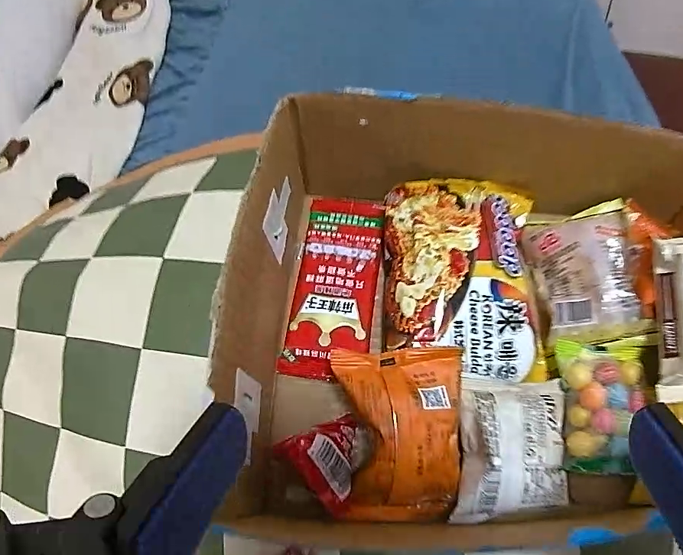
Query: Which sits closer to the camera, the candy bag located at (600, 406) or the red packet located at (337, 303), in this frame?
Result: The candy bag.
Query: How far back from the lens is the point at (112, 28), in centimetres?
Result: 133.5 centimetres.
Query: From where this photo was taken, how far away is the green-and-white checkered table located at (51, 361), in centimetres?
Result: 42.8 centimetres.
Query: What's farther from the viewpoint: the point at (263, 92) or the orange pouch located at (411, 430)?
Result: The point at (263, 92).
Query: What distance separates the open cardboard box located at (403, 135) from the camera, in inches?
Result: 16.3 inches.
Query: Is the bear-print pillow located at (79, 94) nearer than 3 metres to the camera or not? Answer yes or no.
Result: Yes.
